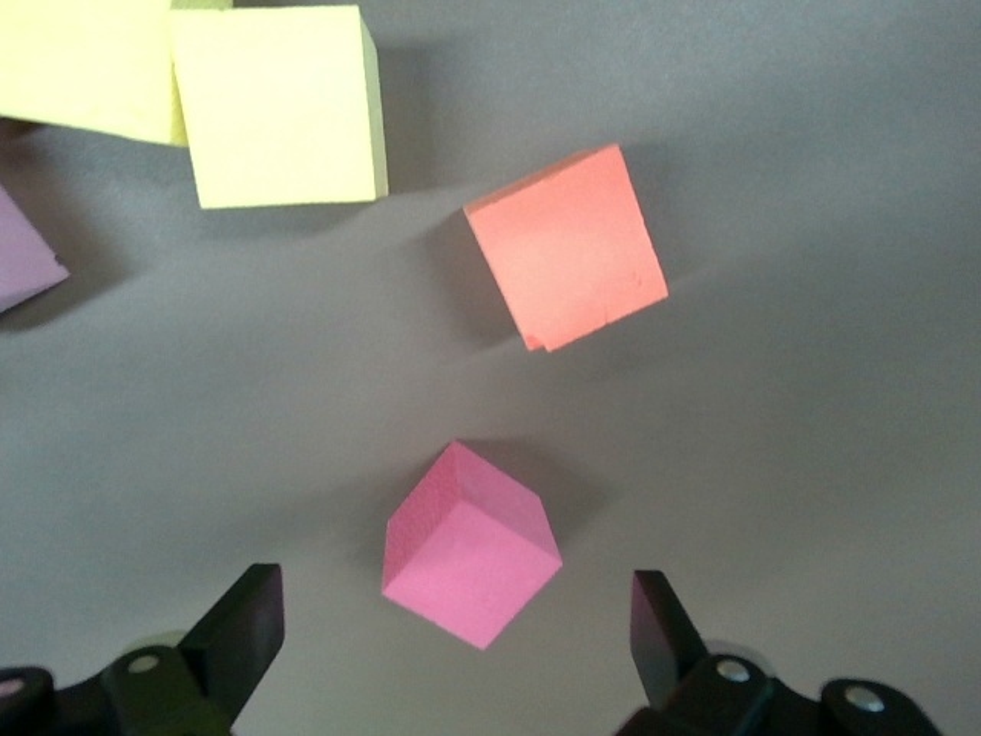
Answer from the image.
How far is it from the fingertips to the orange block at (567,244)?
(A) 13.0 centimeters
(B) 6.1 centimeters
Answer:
A
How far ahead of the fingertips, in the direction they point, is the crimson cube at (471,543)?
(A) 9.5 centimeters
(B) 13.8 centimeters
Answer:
A
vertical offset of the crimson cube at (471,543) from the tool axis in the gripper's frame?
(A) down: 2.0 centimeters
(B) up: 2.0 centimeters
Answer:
A
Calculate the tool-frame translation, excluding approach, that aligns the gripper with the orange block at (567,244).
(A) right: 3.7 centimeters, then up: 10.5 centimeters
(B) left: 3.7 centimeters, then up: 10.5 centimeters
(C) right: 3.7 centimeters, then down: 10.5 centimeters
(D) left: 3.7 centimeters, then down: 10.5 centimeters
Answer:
A
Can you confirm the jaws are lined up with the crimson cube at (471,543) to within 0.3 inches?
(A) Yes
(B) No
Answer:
B
